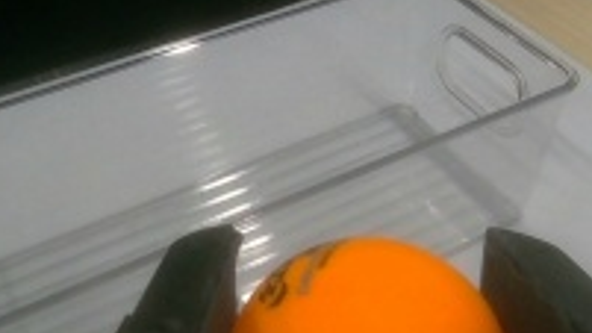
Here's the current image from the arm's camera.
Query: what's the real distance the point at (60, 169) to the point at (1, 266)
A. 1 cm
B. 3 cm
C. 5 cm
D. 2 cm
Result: C
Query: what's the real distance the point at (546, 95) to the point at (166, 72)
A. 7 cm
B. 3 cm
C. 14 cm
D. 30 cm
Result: C
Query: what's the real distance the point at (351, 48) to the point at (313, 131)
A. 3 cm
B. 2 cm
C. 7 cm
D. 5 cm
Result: D
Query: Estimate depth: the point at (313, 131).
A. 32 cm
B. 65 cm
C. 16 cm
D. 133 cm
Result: A
